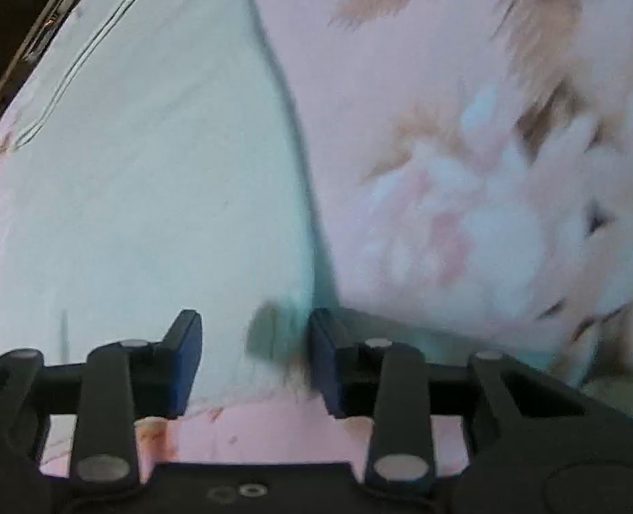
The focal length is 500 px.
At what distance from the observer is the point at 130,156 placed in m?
0.282

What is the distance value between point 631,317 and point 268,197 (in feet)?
0.439

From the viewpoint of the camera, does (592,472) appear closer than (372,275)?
Yes

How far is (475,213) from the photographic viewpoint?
13.3 cm

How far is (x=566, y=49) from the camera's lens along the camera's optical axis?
0.124 meters

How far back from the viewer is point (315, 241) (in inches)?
6.64

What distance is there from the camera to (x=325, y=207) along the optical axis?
0.558ft

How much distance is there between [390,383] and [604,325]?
5.6 cm

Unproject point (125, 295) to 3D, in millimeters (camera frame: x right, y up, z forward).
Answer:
(-94, -21, 239)

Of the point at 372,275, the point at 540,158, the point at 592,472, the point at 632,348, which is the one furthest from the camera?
the point at 372,275

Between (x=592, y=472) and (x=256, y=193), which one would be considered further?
(x=256, y=193)

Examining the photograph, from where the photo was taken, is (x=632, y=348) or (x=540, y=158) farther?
(x=540, y=158)

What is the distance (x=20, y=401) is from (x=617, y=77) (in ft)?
0.497

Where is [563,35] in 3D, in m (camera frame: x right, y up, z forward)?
(0.074, 0.061, 0.124)

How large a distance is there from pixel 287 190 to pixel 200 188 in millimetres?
57

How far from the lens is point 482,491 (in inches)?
2.15

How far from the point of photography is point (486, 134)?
13.7cm

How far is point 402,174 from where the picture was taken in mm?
153

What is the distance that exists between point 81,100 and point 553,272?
16.16 inches

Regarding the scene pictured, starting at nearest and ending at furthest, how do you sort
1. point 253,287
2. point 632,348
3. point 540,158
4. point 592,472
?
point 592,472, point 632,348, point 540,158, point 253,287

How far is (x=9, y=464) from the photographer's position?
0.051 m

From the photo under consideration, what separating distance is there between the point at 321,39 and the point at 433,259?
0.112 m

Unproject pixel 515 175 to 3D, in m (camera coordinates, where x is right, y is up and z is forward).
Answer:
(0.054, 0.021, 0.128)
